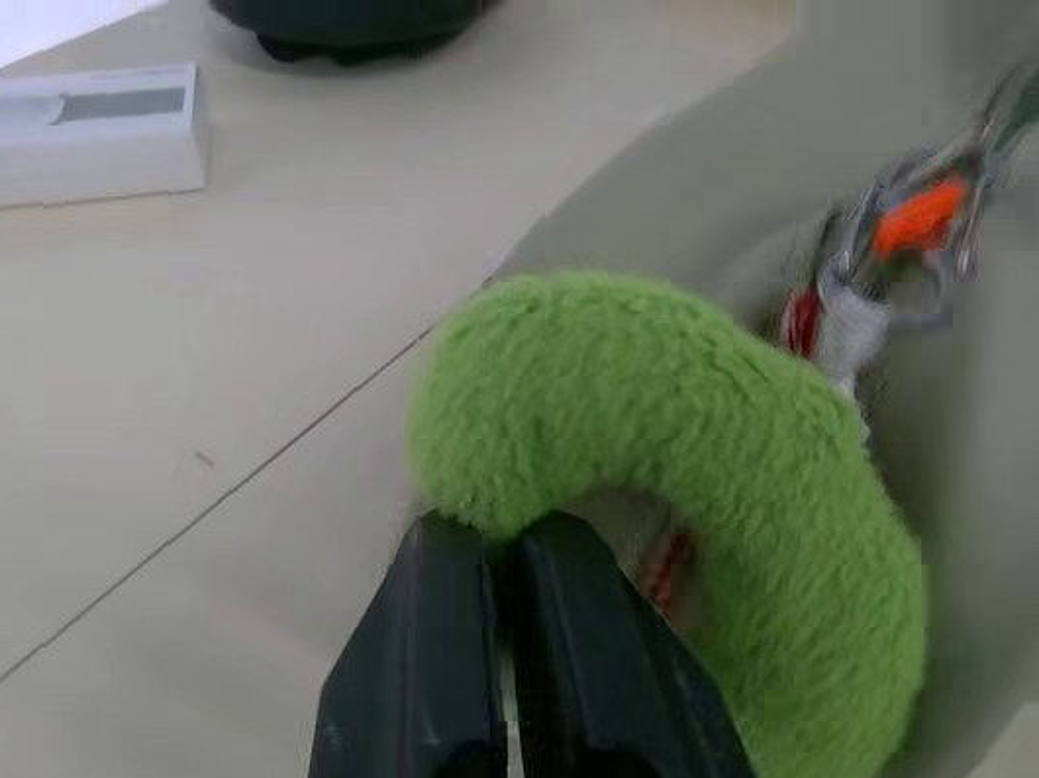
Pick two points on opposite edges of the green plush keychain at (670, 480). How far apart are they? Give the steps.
True size: about 6.9 cm
Endpoints: (473, 300), (912, 700)
Size in the image = sqrt((912 - 473)^2 + (700 - 300)^2) = 594 px
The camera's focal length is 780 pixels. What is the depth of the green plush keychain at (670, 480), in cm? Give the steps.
Distance = focal length * true size / size in the image = 780 * 6.9 / 594 = 9.1 cm
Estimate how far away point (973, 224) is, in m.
0.11
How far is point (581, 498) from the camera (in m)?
0.09
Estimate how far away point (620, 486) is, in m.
0.09
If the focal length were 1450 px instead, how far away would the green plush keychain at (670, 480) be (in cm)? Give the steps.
Distance = focal length * true size / size in the image = 1450 * 6.9 / 594 = 16.8 cm
